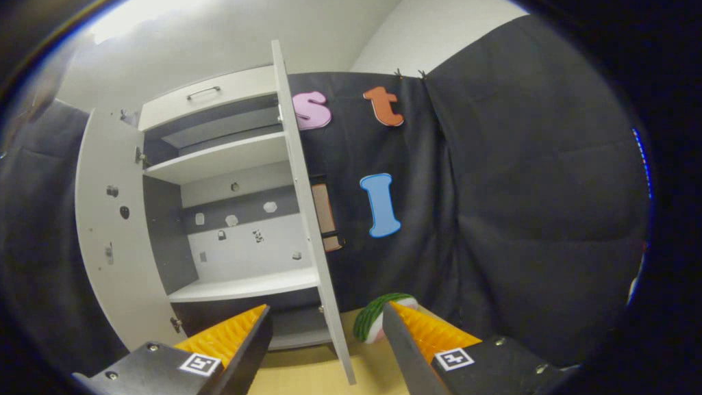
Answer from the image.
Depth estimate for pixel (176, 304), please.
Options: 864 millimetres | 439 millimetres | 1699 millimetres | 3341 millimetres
439 millimetres
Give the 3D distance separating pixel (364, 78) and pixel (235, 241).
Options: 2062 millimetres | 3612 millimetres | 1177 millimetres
1177 millimetres
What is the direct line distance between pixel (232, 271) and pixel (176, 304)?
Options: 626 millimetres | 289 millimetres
289 millimetres
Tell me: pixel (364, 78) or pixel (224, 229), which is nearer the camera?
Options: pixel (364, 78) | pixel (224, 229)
pixel (224, 229)
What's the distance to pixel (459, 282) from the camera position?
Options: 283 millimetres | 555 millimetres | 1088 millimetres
1088 millimetres
